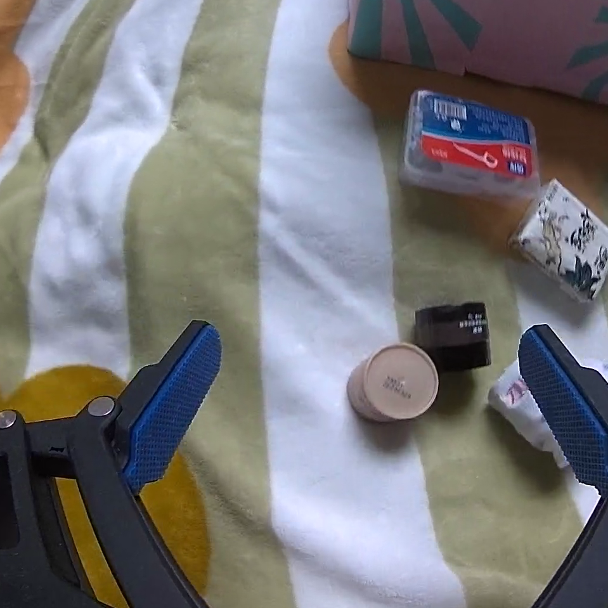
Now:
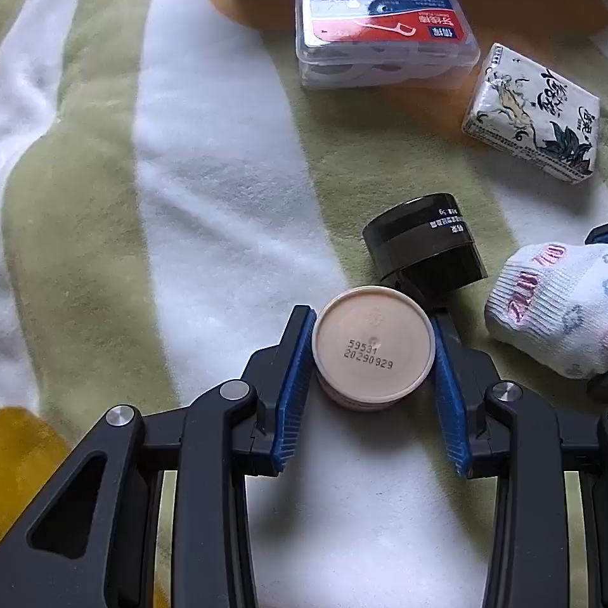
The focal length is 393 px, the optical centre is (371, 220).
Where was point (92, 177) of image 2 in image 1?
[219, 209]
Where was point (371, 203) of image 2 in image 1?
[428, 286]
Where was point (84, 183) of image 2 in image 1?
[211, 212]
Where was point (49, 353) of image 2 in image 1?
[156, 338]
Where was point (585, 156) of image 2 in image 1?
[593, 286]
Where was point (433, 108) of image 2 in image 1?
[491, 220]
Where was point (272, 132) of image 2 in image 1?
[370, 213]
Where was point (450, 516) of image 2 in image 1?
[426, 512]
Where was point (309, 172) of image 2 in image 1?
[391, 254]
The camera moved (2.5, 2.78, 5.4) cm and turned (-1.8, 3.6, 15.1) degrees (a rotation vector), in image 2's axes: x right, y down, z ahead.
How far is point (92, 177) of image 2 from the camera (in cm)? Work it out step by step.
Match in image 1: (219, 209)
Lens distortion: too large to triangulate
Depth ≈ 12.9 cm
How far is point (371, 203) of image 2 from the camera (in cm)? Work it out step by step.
Match in image 1: (428, 286)
Lens distortion: small
With the camera's turn undone = (428, 286) rotated by (1.8, -3.6, -15.1) degrees = (416, 259)
Disparity in y = 259 - 203 = 56 px
Pixels from centre = 259 - 220 = 39 px
Depth = (focal length * move down - pixels from centre * move ahead) / disparity = (393 * 2.78 - 39 * 5.4) / 56 = (1092.54 - 210.6) / 56 = 881.94 / 56 = 15.7 cm
